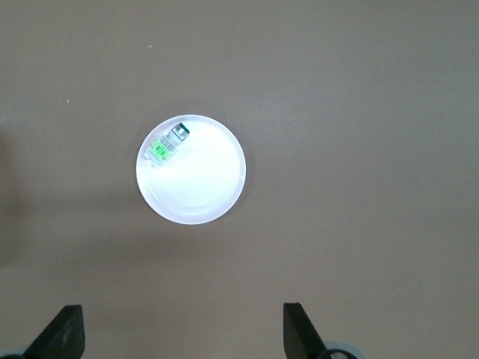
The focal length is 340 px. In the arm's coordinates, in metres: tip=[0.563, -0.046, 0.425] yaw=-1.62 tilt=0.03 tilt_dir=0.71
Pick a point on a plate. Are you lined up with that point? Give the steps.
Plate: pixel (191, 190)
Where the gripper would land: (202, 198)
Error right in the picture ≈ -0.019 m
Error up in the picture ≈ 0.014 m
Picture right, in the arm's axes = (cos(yaw), sin(yaw)) = (cos(-1.62), sin(-1.62)) = (-0.049, -0.999)
Picture up, in the arm's axes = (-sin(yaw), cos(yaw)) = (0.999, -0.049)
Move = error right × picture right + error up × picture up = -0.019 × (-0.049, -0.999) + 0.014 × (0.999, -0.049) = (0.015, 0.018) m
Goal = tip + move = (0.563, -0.046) + (0.015, 0.018) = (0.578, -0.028) m
Distance to move = √(0.015² + 0.018²) = 0.023 m
Lined up (within 0.02 m)? 0.023 ≥ 0.02, so no
